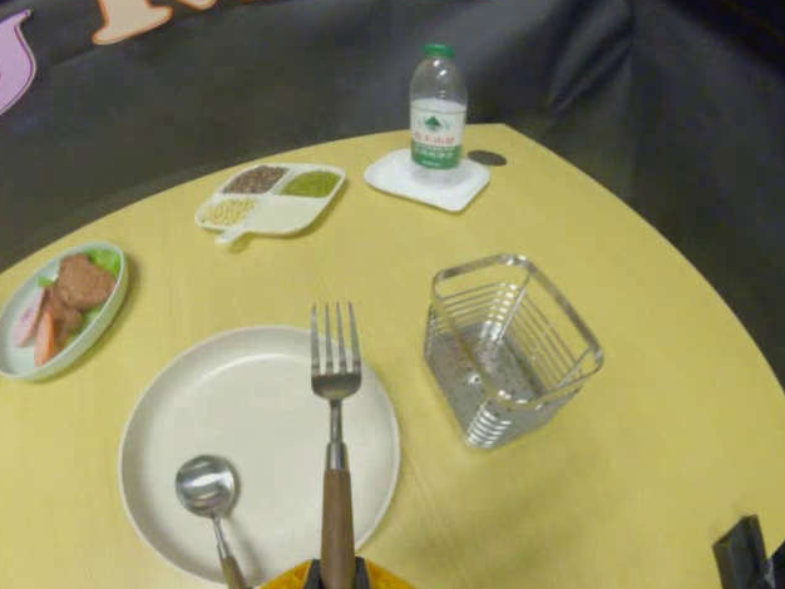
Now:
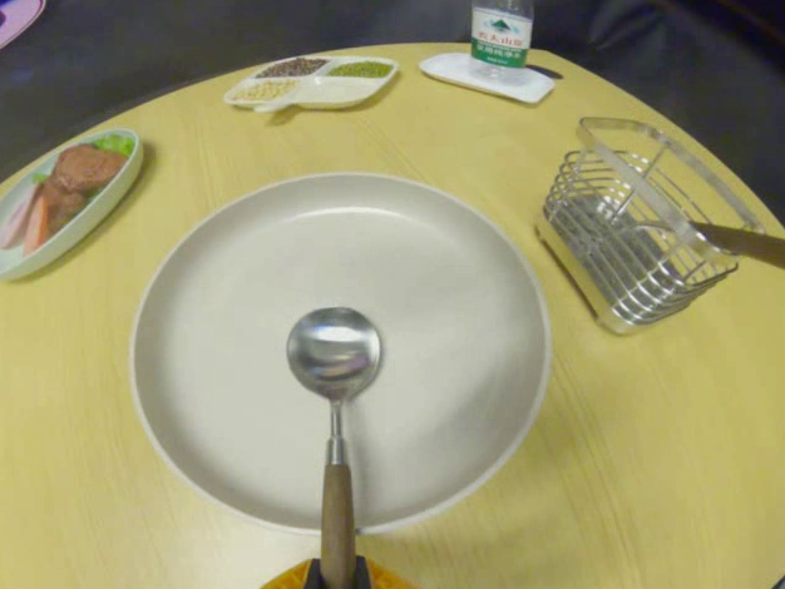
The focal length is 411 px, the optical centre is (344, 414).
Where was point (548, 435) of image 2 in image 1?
[409, 530]
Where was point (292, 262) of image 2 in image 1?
[233, 397]
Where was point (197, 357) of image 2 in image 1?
[166, 467]
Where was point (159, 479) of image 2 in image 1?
[140, 549]
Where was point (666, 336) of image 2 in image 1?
[529, 447]
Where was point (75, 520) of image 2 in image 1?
[79, 573]
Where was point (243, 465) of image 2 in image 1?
[194, 544]
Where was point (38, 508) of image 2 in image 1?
[50, 562]
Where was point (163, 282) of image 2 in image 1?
[142, 410]
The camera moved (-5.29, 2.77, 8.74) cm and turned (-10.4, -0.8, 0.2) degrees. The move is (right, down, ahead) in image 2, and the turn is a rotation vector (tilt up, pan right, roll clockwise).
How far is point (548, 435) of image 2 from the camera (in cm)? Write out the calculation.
Match in image 1: (409, 530)
Lens distortion: too large to triangulate
Depth by eye ≈ 18.4 cm
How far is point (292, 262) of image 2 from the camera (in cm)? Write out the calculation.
Match in image 1: (233, 397)
Lens distortion: too large to triangulate
Depth by eye ≈ 21.5 cm
